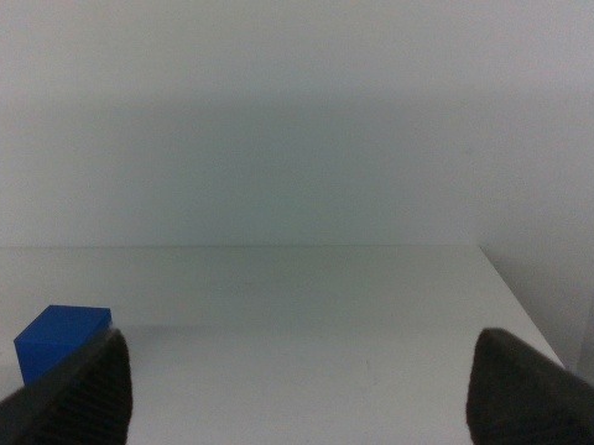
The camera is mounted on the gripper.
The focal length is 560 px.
Could you estimate how far the blue cube near 61,343 is from the camera (cm)? Leave out the unit. 37.8
How much is the distance from the blue cube near 61,343 to the point at 272,265 (cm)? Leave out the unit. 28.0
What's the distance from my viewpoint to the point at 160,250 (cm)? Leave out the unit. 65.5
How far is the point at 407,292 from me, looking through this camera (cm)? Leave out the unit. 56.2
